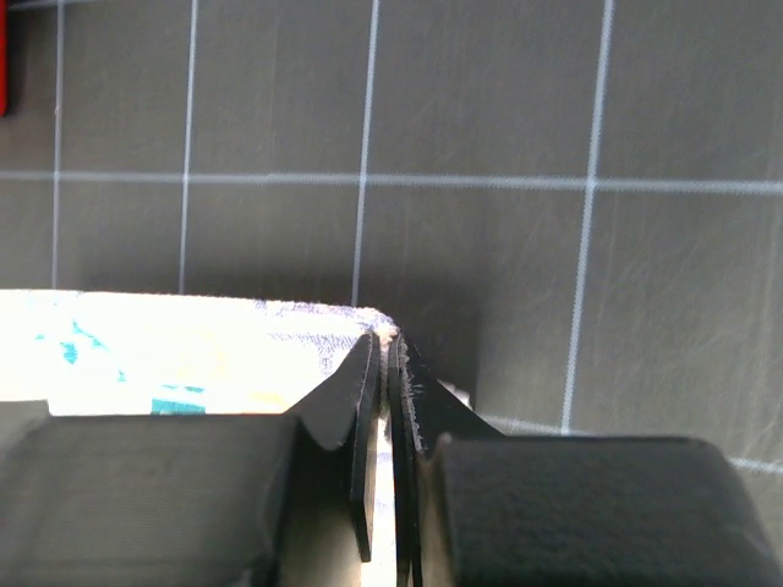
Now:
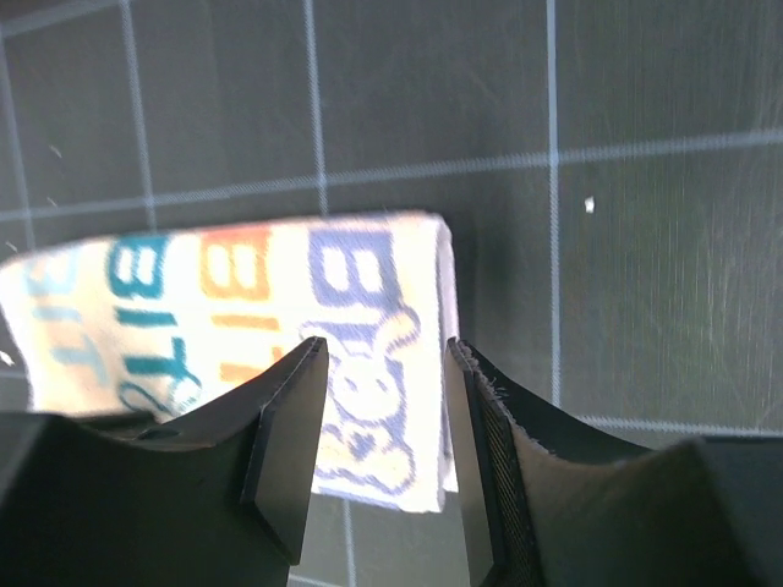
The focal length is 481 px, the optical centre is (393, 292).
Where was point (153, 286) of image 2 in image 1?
hidden
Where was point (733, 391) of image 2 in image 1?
out of view
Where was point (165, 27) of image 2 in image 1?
[219, 216]
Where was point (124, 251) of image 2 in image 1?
hidden
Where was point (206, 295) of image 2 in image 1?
hidden
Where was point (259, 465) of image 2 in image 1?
on the gripper
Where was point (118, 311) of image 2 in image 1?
hidden
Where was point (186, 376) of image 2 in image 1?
hidden
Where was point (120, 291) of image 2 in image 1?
hidden
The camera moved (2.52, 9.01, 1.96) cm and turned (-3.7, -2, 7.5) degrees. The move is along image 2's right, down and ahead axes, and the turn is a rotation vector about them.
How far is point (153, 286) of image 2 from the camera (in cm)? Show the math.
In image 1: hidden, so can't triangulate
Depth ≈ 23.9 cm
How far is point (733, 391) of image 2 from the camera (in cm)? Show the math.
In image 1: out of view, so can't triangulate
Depth ≈ 18.1 cm
